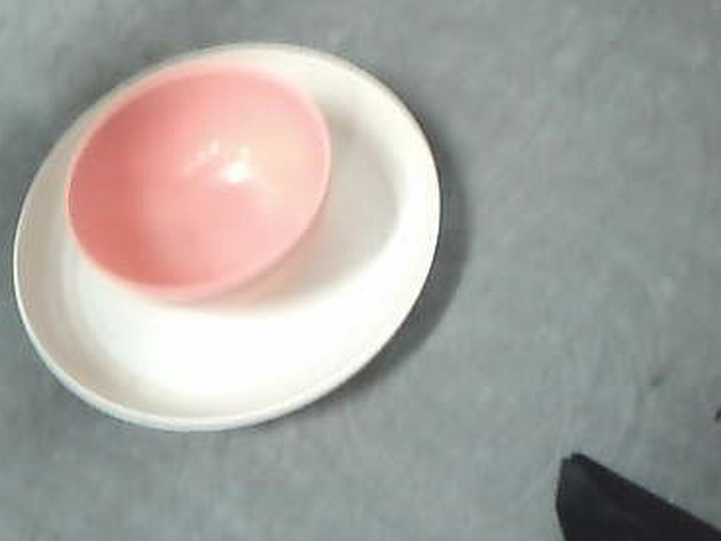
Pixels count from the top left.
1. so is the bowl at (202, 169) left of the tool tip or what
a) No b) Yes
b
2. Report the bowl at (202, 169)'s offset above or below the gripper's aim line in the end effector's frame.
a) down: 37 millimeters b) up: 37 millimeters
a
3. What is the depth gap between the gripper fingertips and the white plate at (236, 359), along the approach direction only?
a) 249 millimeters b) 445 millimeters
a
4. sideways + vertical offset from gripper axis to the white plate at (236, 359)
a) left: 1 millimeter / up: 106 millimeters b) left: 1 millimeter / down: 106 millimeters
b
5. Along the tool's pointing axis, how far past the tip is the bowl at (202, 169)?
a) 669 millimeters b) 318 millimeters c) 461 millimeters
b
